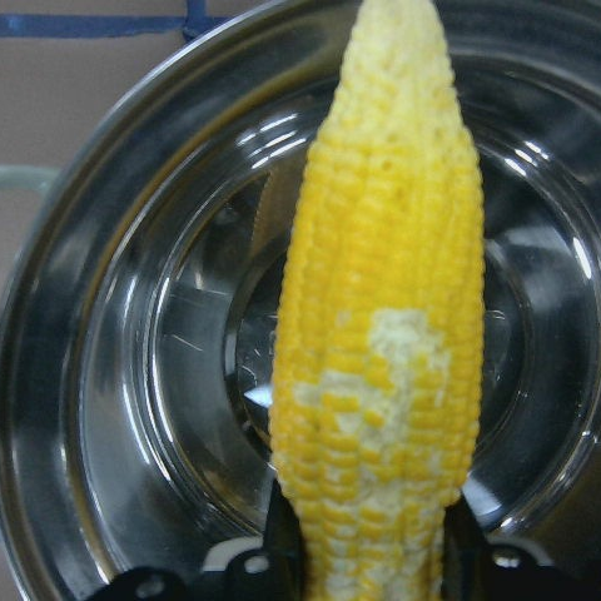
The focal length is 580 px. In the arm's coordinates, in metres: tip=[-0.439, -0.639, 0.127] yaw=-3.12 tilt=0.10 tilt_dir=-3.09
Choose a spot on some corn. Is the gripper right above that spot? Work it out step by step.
Corn: pixel (377, 369)
Going straight down, the gripper lands at: (362, 511)
Gap right in the picture ≈ -0.002 m
Gap up in the picture ≈ 0.047 m
Picture right, in the arm's axes = (cos(yaw), sin(yaw)) = (cos(-3.12), sin(-3.12)) = (-1.000, -0.022)
Picture up, in the arm's axes = (-sin(yaw), cos(yaw)) = (0.022, -1.000)
Move = gap right × picture right + gap up × picture up = -0.002 × (-1.000, -0.022) + 0.047 × (0.022, -1.000) = (0.003, -0.047) m
Goal = tip + move = (-0.439, -0.639) + (0.003, -0.047) = (-0.436, -0.686) m
Length of the move = √(0.003² + (-0.047)²) = 0.047 m
Lined up (within 0.02 m)? 0.047 ≥ 0.02, so no
